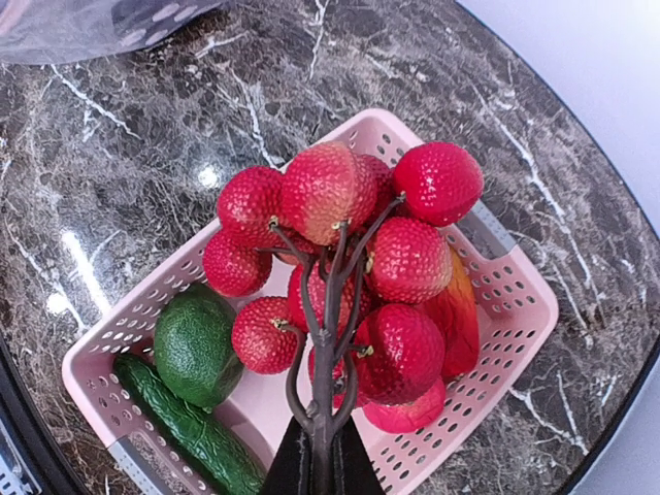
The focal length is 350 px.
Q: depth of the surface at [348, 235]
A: approx. 12.8 cm
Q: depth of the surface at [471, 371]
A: approx. 24.9 cm
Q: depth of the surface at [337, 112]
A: approx. 33.4 cm
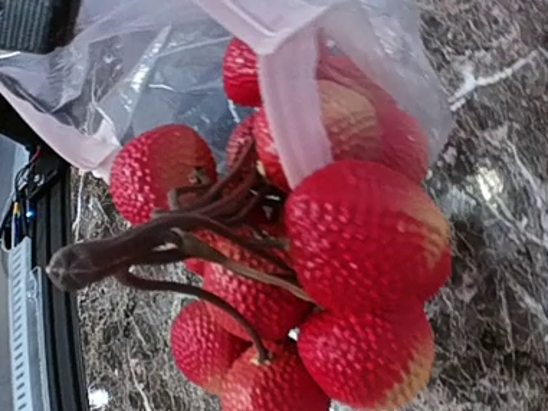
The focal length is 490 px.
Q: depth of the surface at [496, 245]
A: approx. 23.5 cm
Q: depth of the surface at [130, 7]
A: approx. 10.5 cm
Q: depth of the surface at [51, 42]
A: approx. 9.7 cm
